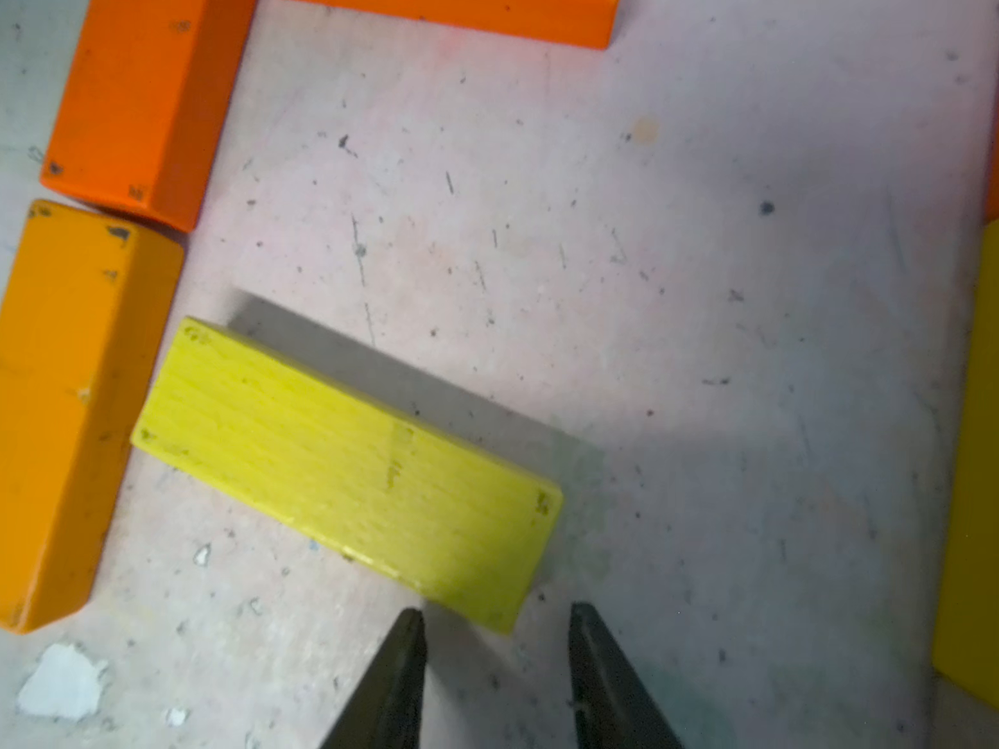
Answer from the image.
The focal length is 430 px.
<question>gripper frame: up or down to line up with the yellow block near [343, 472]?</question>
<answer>Up</answer>
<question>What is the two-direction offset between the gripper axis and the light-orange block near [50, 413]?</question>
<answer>Left by 98 mm, then up by 38 mm</answer>
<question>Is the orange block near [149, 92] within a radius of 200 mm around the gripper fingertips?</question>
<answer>Yep</answer>
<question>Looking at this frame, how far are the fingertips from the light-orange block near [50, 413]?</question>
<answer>107 mm</answer>
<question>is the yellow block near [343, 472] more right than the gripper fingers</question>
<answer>Nope</answer>
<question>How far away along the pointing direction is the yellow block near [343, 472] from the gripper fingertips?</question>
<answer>8 mm</answer>
